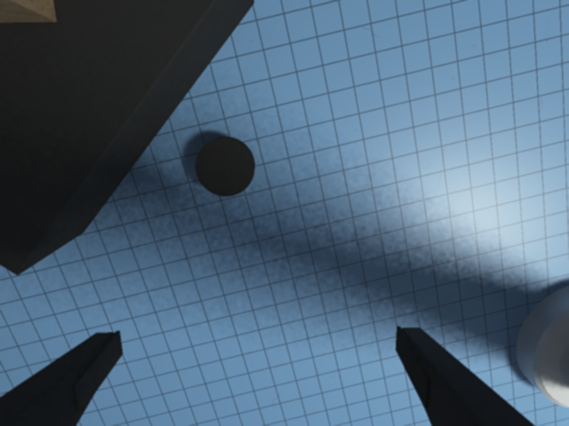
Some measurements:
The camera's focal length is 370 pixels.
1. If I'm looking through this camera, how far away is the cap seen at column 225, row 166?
~20.8 centimetres
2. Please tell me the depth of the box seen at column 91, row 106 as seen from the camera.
~14.7 centimetres
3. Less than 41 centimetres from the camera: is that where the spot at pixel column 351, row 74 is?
yes
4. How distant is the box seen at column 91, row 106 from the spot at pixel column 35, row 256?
~7.3 centimetres
